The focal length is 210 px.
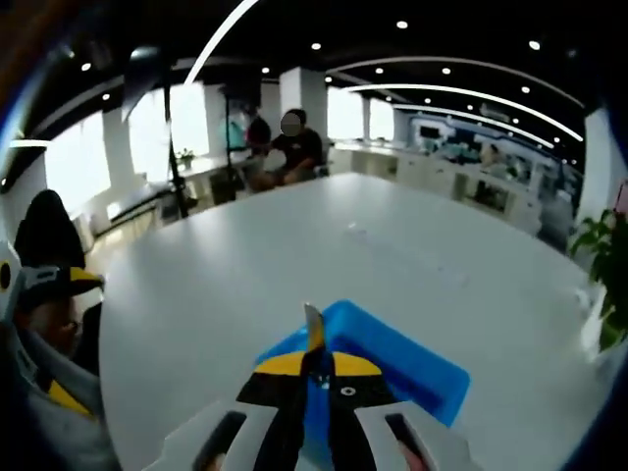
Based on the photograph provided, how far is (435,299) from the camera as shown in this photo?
0.286 meters

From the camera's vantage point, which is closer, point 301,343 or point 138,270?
point 301,343

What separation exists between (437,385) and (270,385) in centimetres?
18.6

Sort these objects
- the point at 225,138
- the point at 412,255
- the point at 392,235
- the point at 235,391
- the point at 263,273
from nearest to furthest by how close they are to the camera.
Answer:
the point at 235,391 → the point at 263,273 → the point at 412,255 → the point at 392,235 → the point at 225,138

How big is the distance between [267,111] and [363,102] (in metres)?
2.506

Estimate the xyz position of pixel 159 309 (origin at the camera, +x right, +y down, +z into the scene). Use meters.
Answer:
(-0.261, 0.099, 0.265)

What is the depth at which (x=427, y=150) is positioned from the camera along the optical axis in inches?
149.85

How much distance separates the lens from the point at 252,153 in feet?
6.743

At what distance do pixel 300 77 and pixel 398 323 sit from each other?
378.9 cm

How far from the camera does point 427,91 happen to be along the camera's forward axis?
3.344 metres

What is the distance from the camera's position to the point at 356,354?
21.4cm

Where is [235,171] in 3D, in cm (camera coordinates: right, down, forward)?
(-84.3, -82.6, 196.1)

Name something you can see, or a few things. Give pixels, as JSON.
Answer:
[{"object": "thin blade", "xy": [314, 337]}]

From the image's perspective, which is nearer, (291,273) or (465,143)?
(291,273)

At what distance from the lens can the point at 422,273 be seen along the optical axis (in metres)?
0.342

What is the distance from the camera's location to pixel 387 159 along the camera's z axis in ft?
10.112

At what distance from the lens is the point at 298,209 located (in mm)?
604

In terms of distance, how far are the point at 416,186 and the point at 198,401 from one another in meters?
2.575
